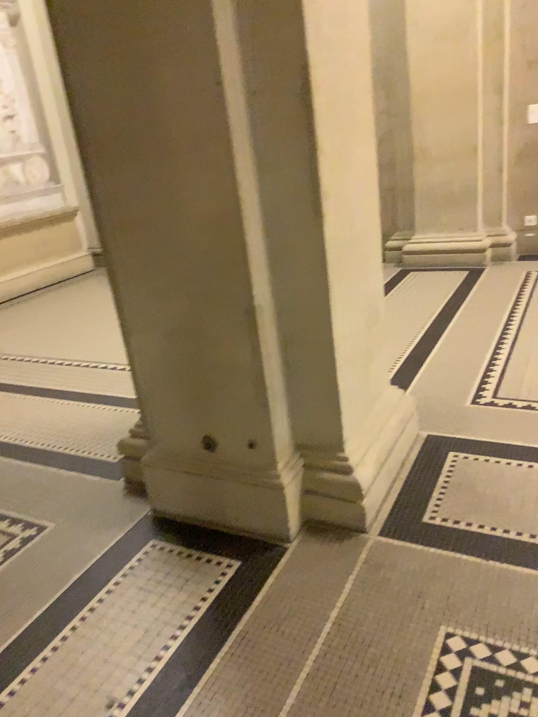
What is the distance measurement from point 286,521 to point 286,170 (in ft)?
3.79

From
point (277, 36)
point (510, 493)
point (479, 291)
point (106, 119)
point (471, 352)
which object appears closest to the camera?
point (277, 36)

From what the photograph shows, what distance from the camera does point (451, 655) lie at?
61.3 inches

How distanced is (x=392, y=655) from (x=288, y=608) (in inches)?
13.3

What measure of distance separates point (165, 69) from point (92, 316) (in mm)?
3587

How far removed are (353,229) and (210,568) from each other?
1.27 m

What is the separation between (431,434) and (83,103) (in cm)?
189

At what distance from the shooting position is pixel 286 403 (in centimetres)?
206

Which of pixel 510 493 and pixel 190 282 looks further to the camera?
pixel 510 493

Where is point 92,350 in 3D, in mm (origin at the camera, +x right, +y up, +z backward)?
(-1294, 62, -4352)

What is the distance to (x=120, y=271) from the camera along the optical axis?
1.97m

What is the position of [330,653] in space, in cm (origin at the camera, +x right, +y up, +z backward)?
(17, -80, -162)

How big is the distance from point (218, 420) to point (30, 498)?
3.55 ft

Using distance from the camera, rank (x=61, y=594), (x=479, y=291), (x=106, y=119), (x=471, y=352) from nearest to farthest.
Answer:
1. (x=106, y=119)
2. (x=61, y=594)
3. (x=471, y=352)
4. (x=479, y=291)

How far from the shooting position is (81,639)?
179cm

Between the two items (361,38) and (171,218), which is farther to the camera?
(361,38)

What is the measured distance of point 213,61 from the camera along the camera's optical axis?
1589 millimetres

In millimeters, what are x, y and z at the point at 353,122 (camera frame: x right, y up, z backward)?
(289, 807, -2025)

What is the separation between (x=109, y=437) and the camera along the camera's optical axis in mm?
3029

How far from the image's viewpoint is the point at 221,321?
1877 millimetres

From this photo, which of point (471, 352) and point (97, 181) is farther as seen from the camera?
point (471, 352)

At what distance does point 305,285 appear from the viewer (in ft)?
6.20

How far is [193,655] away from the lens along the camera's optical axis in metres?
1.67
